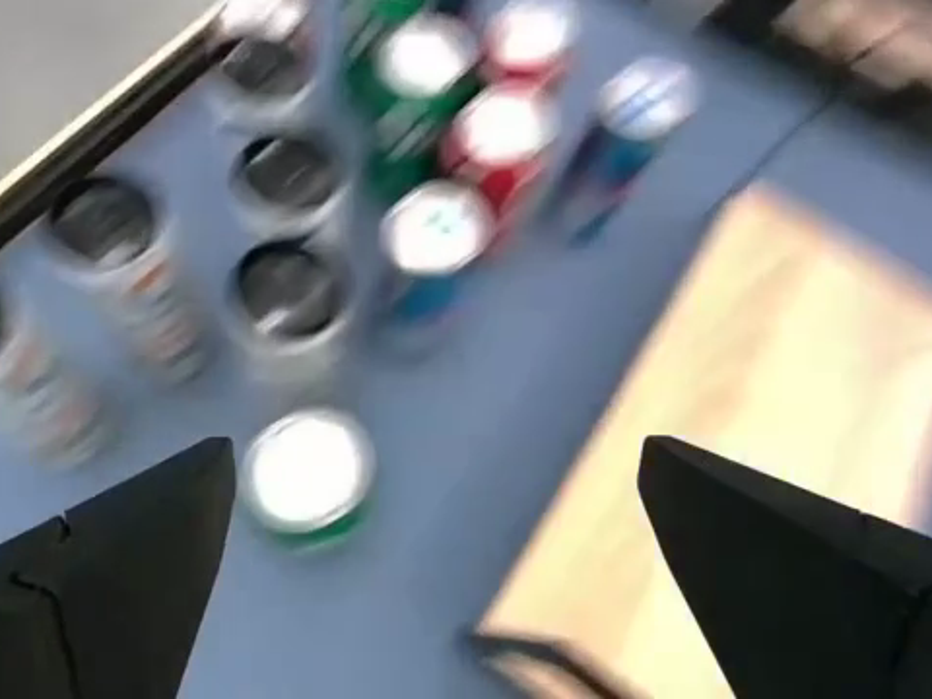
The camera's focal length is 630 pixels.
Operator: Could a small leftward step, from the camera's view, help line the gripper up with the red cola can seen at <505, 127>?
Robot: no
Operator: If I tell the robot to shift its gripper rightward in the camera frame, will that help it reach the red cola can seen at <505, 127>?
Robot: yes
